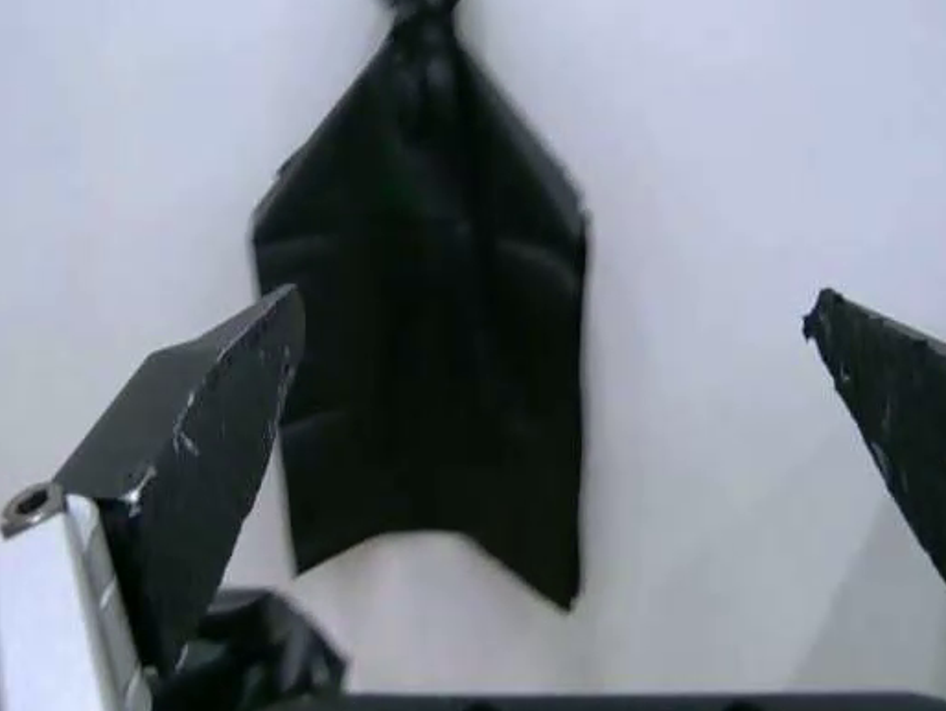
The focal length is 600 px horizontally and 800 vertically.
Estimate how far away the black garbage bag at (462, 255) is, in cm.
48.8
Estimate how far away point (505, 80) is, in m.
0.501
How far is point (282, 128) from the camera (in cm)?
53.1
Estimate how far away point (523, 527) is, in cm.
51.6
